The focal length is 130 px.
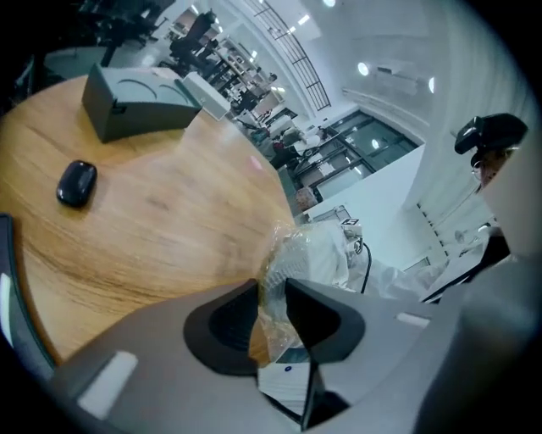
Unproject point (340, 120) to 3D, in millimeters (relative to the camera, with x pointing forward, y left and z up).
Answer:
(4502, -3175, 4241)

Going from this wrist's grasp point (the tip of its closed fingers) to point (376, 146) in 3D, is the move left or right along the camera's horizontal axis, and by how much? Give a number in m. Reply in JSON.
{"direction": "right", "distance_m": 3.699}

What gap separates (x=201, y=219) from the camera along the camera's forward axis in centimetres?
25.5

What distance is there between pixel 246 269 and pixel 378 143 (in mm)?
5583

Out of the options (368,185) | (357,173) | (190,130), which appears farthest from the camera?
(357,173)

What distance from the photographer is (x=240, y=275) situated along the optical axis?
0.896 ft

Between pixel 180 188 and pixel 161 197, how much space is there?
5.2 cm

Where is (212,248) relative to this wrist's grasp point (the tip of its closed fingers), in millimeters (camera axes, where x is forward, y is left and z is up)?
(137, 125, -15)

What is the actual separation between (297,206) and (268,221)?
3346mm

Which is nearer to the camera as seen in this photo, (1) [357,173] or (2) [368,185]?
(2) [368,185]

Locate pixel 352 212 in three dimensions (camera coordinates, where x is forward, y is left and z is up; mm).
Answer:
(2911, -2103, 83)

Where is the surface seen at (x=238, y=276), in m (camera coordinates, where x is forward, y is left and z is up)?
(0.268, 0.071, -0.138)

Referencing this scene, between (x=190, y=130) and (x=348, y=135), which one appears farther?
(x=348, y=135)

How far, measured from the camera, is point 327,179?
13.445 feet

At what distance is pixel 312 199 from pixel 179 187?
3.74 metres

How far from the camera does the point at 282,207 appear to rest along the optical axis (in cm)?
73.3

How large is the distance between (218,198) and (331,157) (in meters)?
5.07

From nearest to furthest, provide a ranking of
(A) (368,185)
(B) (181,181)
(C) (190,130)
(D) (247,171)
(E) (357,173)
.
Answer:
(B) (181,181), (C) (190,130), (D) (247,171), (A) (368,185), (E) (357,173)

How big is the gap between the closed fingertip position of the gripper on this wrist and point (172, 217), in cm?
20.9

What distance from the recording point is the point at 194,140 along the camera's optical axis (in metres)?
0.33

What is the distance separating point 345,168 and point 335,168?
0.33m

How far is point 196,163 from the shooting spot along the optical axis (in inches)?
11.81

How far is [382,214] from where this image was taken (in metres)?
2.47

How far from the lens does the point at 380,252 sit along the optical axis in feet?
7.39

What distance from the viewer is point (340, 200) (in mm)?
3188

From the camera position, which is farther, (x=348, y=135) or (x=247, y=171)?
(x=348, y=135)
